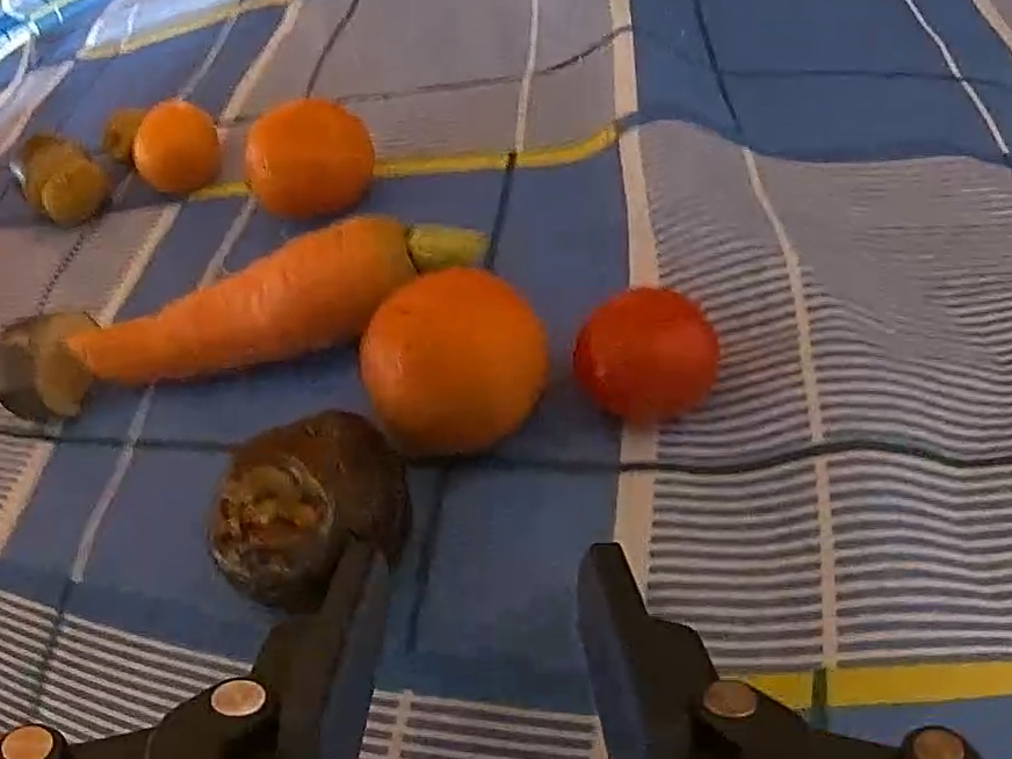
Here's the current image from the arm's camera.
which way does the red tomato at (648,345) need to move to get to the carrot? left or right?
left
Is the red tomato at (648,345) narrow enough for gripper fingers that max out at 2 in? Yes or no?
yes
